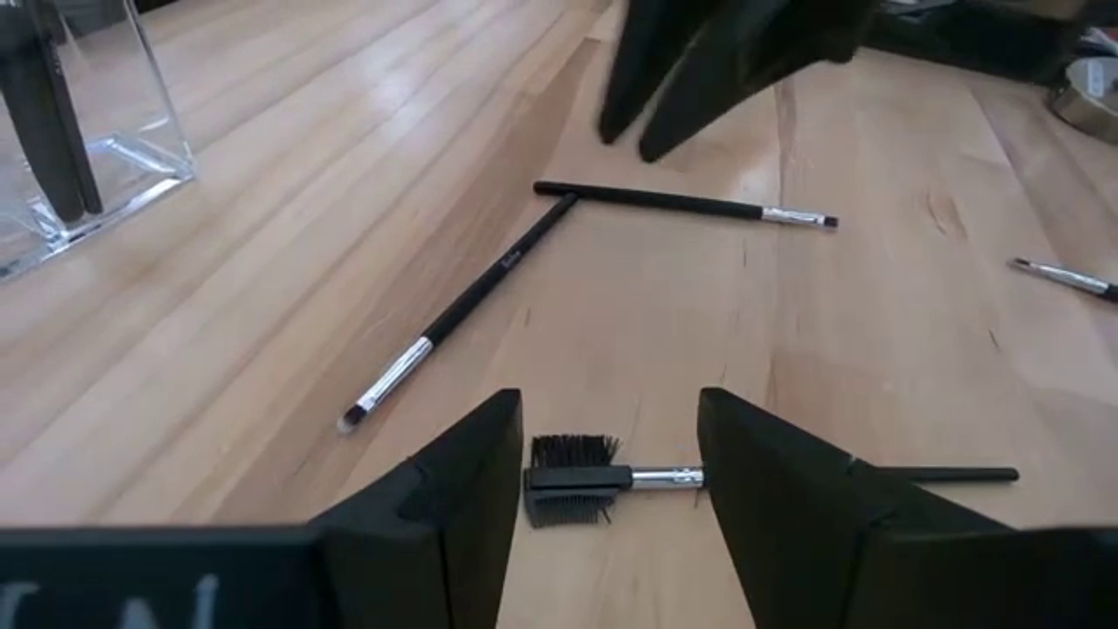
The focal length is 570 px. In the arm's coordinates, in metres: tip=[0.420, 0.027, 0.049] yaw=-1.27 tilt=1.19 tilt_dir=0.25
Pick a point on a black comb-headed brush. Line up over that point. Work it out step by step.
Black comb-headed brush: at (580, 479)
Spot straight below the gripper: (574, 552)
Offset right in the picture ≈ 0.001 m
Offset up in the picture ≈ 0.019 m
Picture right, in the arm's axes = (cos(yaw), sin(yaw)) = (cos(-1.27), sin(-1.27)) = (0.296, -0.955)
Picture up, in the arm's axes = (-sin(yaw), cos(yaw)) = (0.955, 0.296)
Move = offset right × picture right + offset up × picture up = 0.001 × (0.296, -0.955) + 0.019 × (0.955, 0.296) = (0.018, 0.005) m
New position = tip + move = (0.420, 0.027) + (0.018, 0.005) = (0.438, 0.032) m
Length of the move = √(0.018² + 0.005²) = 0.019 m
Lined up before moving (within 0.02 m)? 0.019 < 0.02, so yes
